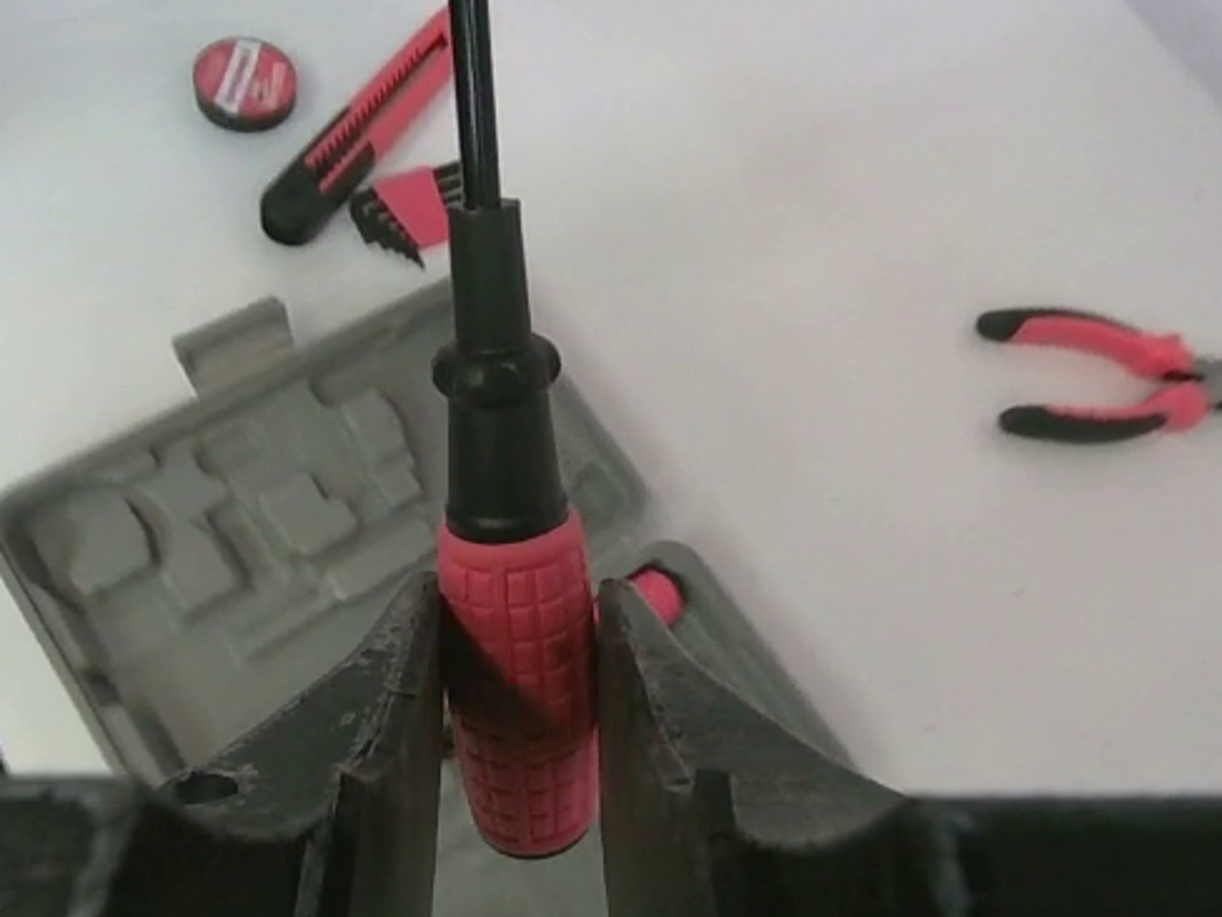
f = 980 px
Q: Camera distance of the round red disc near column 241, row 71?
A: 0.414 metres
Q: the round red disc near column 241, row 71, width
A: 0.041 metres
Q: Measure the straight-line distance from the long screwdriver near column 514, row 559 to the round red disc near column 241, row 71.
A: 0.364 metres
